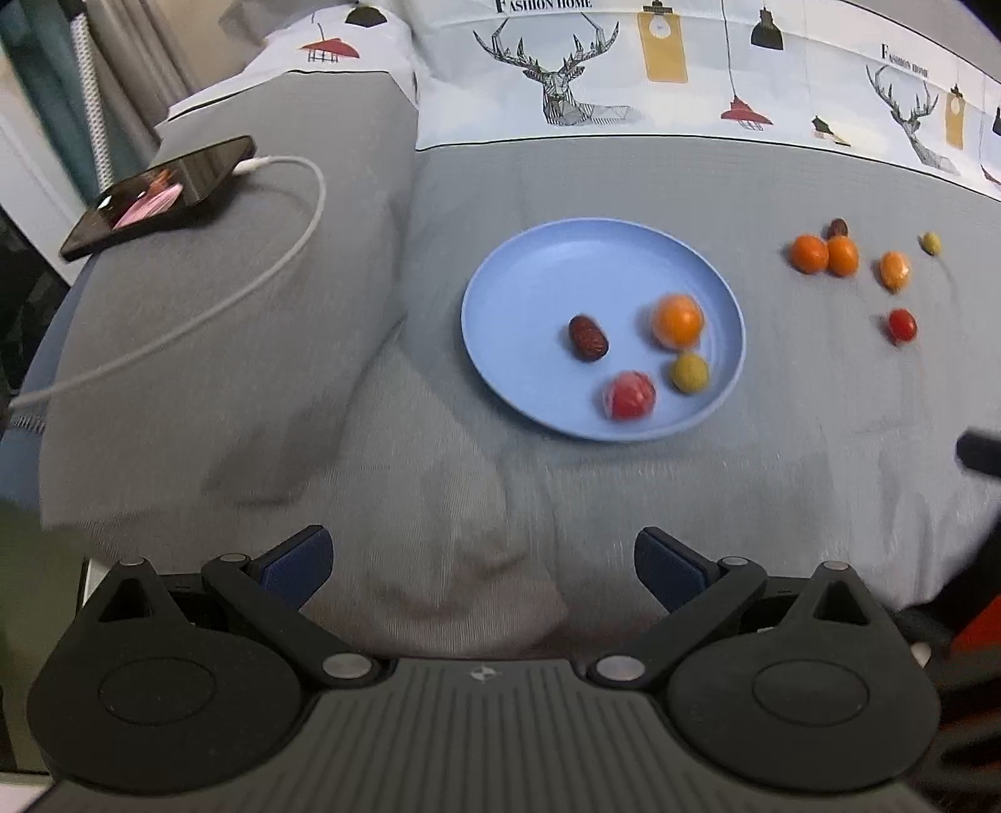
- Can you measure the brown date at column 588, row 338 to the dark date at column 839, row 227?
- About 12.3 inches.
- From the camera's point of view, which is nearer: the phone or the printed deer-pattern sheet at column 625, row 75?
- The phone is closest.
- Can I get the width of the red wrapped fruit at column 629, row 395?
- 1.3 inches wide.
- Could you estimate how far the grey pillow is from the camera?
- 7.2 inches, roughly.
